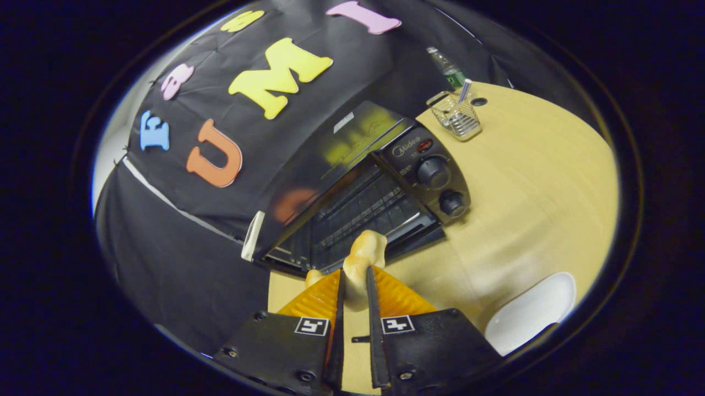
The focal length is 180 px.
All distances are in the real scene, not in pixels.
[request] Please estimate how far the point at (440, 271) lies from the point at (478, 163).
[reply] 9 in.
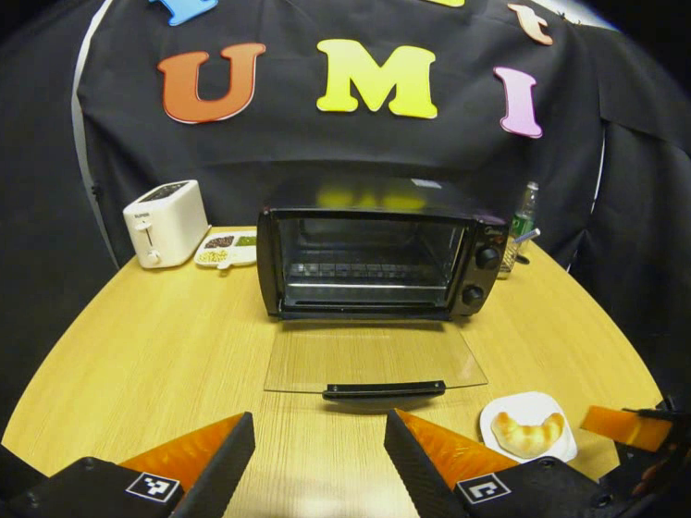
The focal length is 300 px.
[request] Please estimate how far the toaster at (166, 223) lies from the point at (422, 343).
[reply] 19 in.
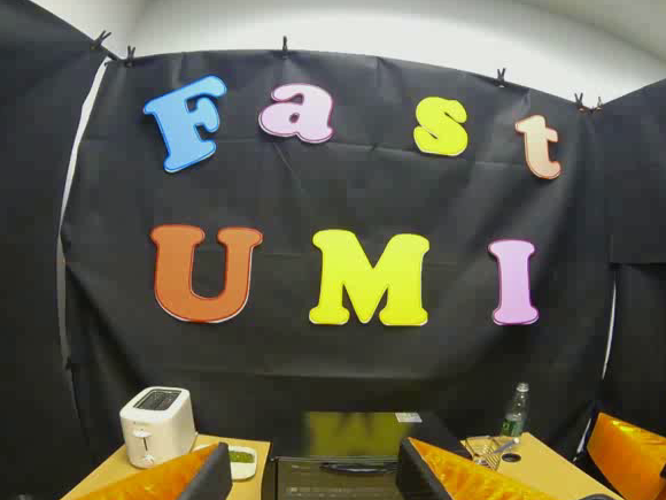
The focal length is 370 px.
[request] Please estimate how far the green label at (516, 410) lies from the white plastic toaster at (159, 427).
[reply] 30 in.
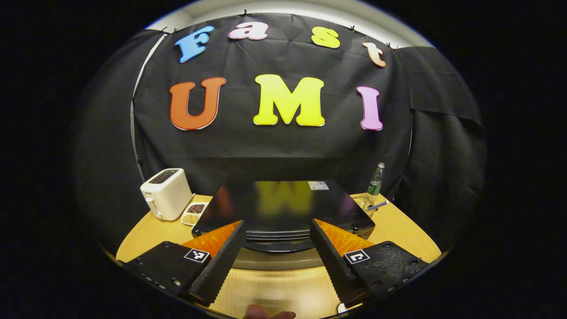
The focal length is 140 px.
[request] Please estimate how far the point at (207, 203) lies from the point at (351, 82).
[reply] 35 in.
